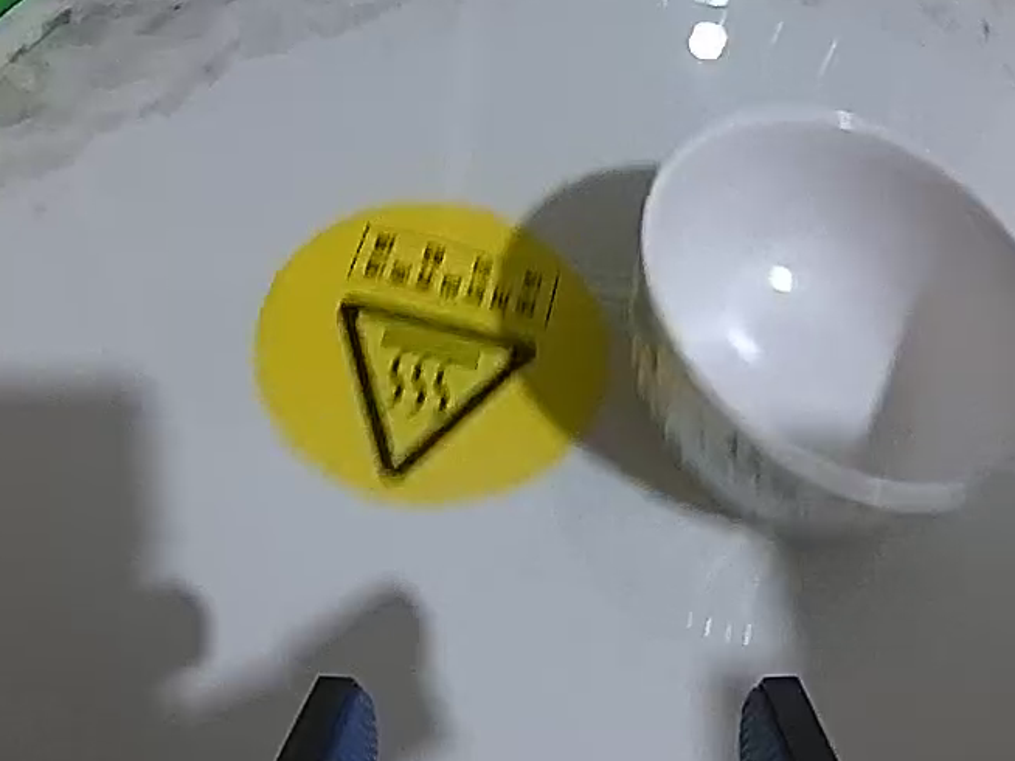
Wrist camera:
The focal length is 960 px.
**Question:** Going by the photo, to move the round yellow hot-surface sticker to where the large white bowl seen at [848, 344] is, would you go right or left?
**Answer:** right

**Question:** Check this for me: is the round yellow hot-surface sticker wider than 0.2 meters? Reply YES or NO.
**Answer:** NO

